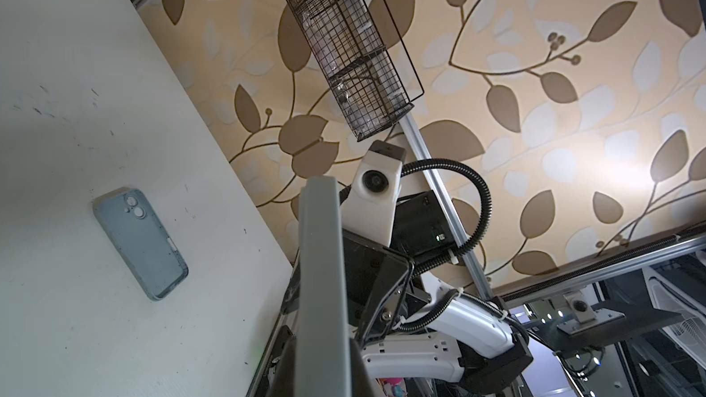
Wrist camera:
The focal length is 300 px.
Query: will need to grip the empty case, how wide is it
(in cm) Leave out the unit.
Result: 7.3
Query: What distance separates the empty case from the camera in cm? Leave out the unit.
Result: 42.7
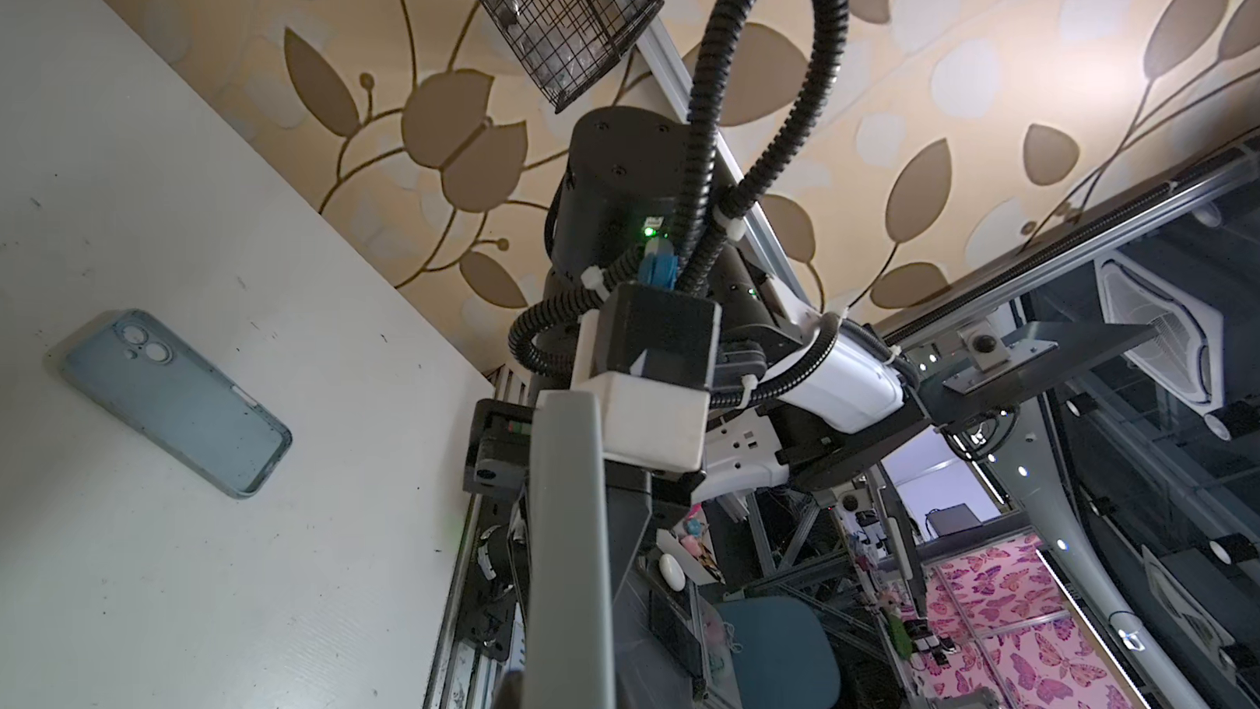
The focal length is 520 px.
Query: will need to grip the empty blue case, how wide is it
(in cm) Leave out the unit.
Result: 7.5
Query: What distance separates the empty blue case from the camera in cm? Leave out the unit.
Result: 39.6
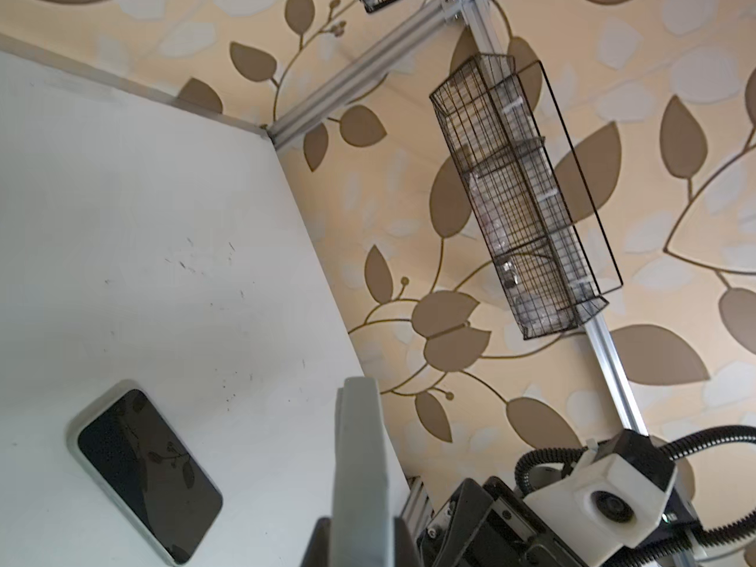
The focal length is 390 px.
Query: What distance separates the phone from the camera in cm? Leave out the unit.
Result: 34.9
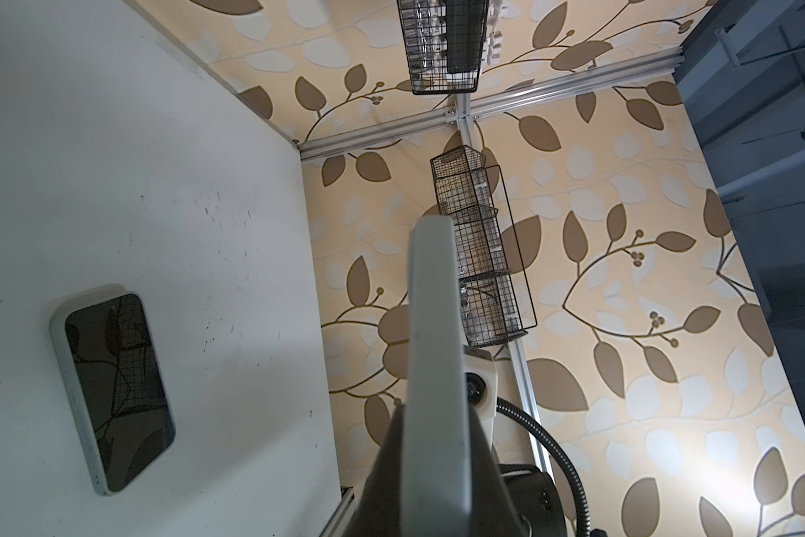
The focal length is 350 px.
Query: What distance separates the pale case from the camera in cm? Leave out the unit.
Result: 30.1
